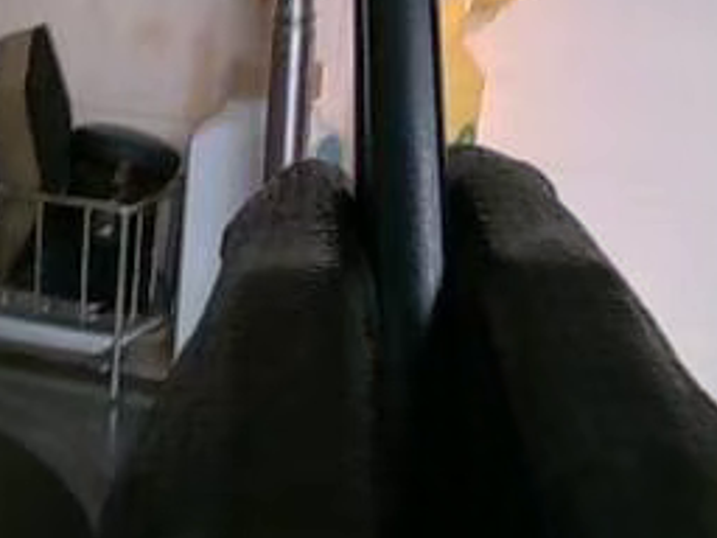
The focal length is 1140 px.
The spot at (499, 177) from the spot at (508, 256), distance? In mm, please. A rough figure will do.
14 mm
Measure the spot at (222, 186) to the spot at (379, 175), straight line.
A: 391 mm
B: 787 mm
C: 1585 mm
A
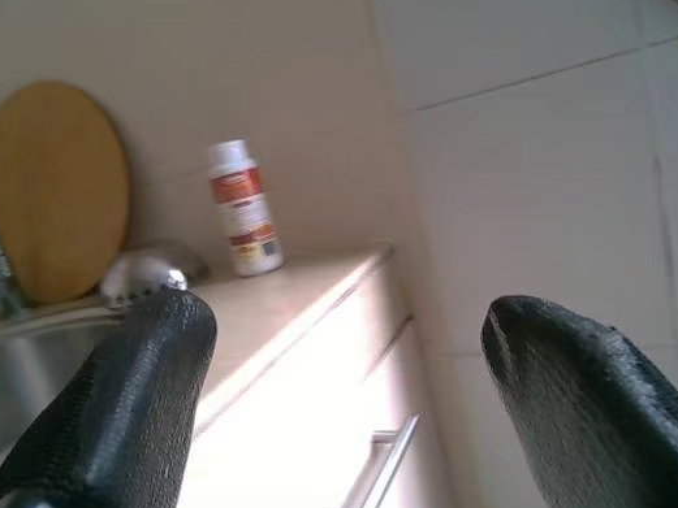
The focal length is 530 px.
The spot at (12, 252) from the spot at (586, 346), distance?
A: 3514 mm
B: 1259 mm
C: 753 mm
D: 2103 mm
C
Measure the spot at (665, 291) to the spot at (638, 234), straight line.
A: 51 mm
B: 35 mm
A
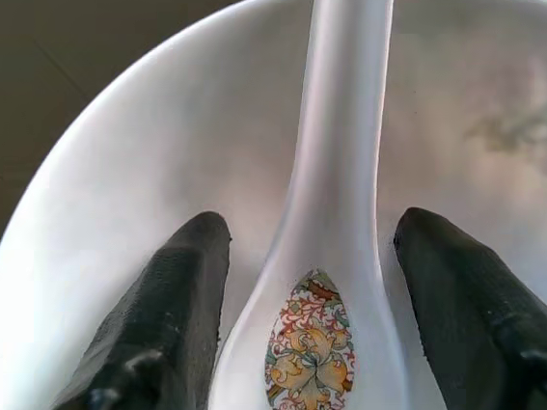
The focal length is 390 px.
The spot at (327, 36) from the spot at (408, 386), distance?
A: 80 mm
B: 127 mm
A
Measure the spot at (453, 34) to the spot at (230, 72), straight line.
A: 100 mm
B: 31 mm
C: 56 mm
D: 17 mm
C
